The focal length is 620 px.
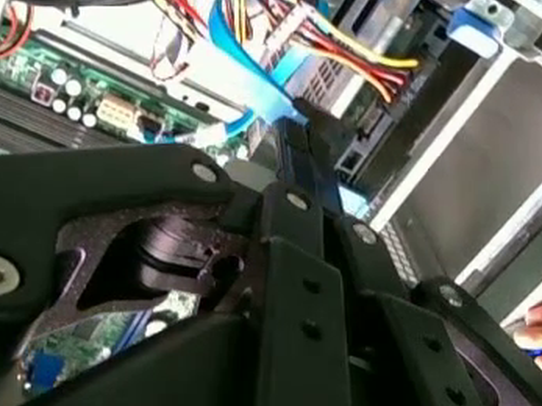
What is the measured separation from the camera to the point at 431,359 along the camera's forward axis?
3.60 inches

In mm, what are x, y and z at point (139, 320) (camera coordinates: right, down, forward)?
(-94, 85, 442)

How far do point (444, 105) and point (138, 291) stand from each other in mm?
153

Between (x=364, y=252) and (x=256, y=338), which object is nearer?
(x=256, y=338)

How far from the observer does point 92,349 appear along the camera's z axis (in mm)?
454

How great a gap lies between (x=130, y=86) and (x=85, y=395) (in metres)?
0.307

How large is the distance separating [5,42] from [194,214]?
24.9 centimetres

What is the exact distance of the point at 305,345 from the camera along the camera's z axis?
8.2 cm

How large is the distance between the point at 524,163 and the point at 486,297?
0.067 m

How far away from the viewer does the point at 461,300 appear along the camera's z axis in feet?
0.411

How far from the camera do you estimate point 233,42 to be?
0.565ft

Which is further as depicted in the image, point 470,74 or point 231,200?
point 470,74

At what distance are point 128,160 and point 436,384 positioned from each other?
6.0 centimetres

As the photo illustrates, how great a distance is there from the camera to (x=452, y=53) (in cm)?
21.3

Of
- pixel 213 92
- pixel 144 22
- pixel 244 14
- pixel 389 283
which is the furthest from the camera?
pixel 213 92

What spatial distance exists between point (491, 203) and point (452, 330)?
18.2 cm

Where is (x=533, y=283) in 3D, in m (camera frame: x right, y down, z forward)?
(0.103, 0.032, 0.246)

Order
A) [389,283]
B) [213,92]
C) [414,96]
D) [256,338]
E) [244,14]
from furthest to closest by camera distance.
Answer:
[213,92], [244,14], [414,96], [389,283], [256,338]

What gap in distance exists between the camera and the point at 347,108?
23.3 centimetres

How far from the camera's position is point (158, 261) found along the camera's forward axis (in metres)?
0.110

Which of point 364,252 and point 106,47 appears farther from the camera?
point 106,47

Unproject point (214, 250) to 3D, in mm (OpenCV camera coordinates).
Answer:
(-11, 9, 116)

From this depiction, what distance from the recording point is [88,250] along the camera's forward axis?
0.096 metres
